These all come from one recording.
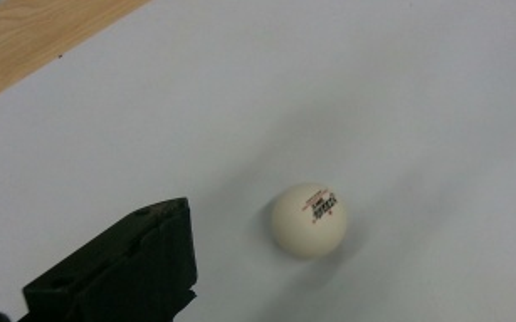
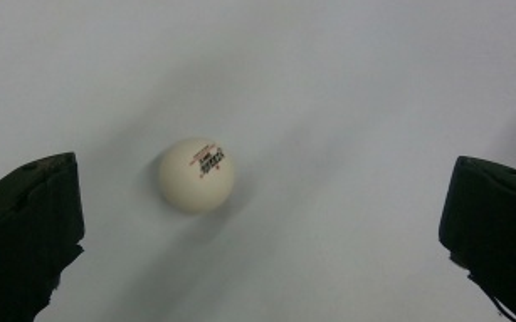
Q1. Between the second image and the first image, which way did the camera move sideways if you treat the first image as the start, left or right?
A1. Right

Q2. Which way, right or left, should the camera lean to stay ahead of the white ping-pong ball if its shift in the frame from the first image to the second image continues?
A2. Left

